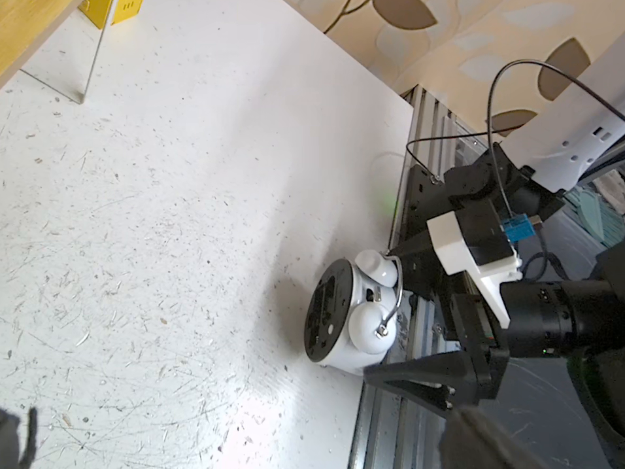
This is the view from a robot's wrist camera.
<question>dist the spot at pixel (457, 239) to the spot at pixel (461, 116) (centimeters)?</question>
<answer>57.7 centimeters or so.</answer>
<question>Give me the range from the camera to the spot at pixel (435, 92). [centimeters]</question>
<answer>Approximately 81.7 centimeters.</answer>
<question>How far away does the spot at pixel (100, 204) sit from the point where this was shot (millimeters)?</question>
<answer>The depth is 349 millimeters.</answer>
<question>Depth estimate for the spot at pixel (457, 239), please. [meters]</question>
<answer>Depth: 0.326 meters.</answer>
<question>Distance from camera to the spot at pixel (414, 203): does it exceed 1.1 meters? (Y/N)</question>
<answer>N</answer>
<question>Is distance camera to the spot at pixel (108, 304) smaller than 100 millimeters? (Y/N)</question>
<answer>N</answer>
